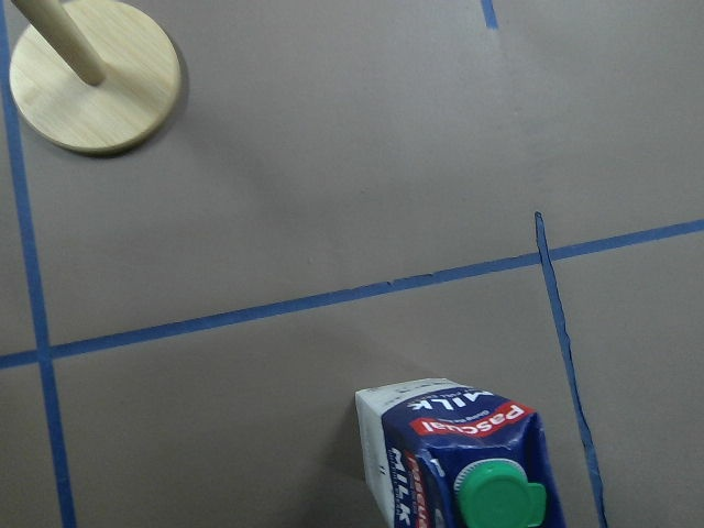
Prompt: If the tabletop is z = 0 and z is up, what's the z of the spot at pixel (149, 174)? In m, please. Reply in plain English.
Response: It's 0.000m up.

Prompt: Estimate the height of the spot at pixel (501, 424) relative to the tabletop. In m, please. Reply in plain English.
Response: It's 0.168m up.

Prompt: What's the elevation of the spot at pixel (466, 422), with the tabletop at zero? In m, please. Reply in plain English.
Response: Its height is 0.152m.

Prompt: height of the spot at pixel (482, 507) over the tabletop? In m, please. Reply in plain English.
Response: It's 0.189m up.

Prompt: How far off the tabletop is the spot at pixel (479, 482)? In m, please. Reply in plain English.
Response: It's 0.191m up.

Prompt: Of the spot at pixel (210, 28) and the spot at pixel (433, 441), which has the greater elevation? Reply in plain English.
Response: It's the spot at pixel (433, 441).

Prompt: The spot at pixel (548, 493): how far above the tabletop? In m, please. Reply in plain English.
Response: Its height is 0.185m.

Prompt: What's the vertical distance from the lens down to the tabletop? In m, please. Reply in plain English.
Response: It's 0.405m up.

